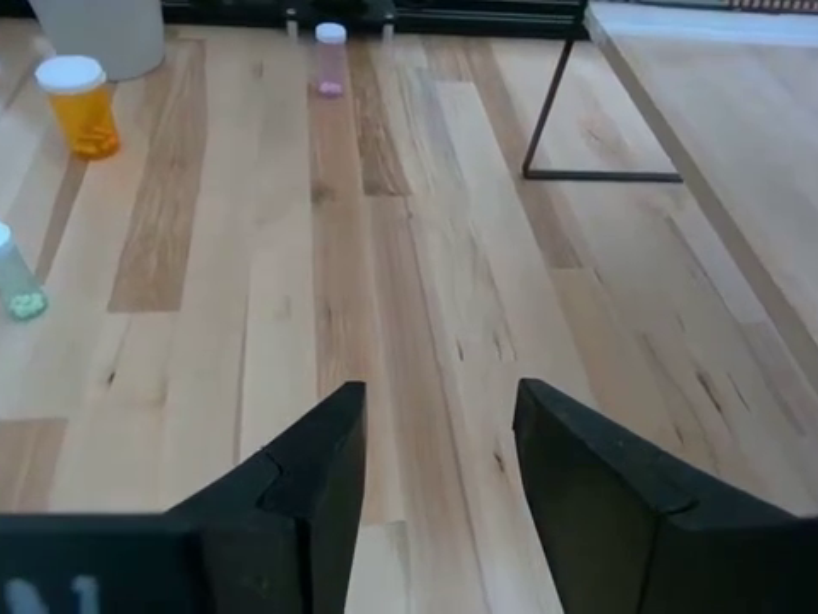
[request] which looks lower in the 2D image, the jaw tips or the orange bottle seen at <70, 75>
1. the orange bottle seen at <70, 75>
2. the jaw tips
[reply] 2
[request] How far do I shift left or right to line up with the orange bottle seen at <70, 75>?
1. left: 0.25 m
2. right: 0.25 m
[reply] 1
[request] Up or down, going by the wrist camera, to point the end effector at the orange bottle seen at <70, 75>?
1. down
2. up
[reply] 2
